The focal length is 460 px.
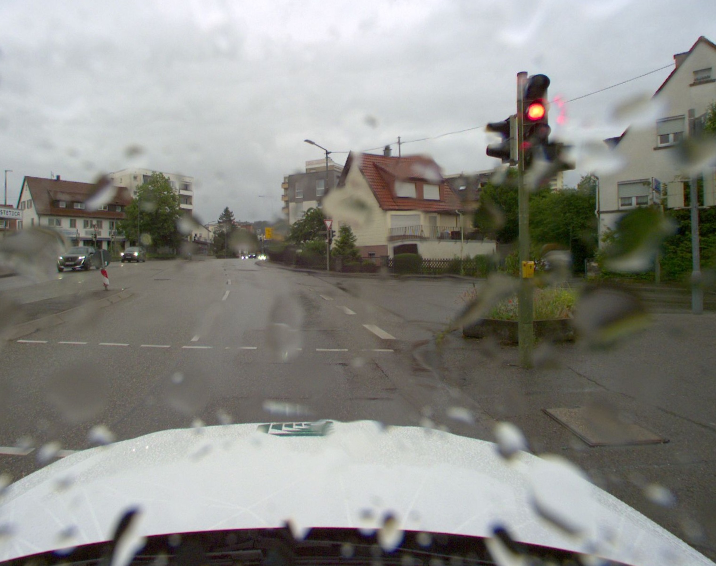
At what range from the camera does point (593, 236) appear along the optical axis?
97.9 ft

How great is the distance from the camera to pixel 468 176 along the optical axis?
5998cm

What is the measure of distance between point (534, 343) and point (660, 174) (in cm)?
2168

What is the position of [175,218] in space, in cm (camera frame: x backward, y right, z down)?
(-6929, -2940, -1010)

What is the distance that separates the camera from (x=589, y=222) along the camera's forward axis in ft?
96.1

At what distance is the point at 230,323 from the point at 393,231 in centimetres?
2491

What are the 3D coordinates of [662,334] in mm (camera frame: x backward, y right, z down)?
(-7823, 4502, 728)

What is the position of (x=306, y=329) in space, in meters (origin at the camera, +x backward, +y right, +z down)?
(-8.79, -1.04, 0.87)

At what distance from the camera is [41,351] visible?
20.6 ft

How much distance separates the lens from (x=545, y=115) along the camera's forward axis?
557 centimetres

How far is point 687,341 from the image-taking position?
7.28 metres

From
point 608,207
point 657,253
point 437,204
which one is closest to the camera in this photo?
point 657,253

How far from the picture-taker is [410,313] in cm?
1125

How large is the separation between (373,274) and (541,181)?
2096 centimetres

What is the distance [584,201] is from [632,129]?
615 cm

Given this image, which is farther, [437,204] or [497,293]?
[437,204]

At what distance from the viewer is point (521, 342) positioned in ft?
19.5

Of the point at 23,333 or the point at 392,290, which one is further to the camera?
the point at 392,290

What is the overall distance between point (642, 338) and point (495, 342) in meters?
2.11

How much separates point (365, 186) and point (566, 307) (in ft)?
92.7

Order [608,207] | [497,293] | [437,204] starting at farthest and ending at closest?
[437,204] > [608,207] > [497,293]

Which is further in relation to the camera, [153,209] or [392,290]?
[153,209]

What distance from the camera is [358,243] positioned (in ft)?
118
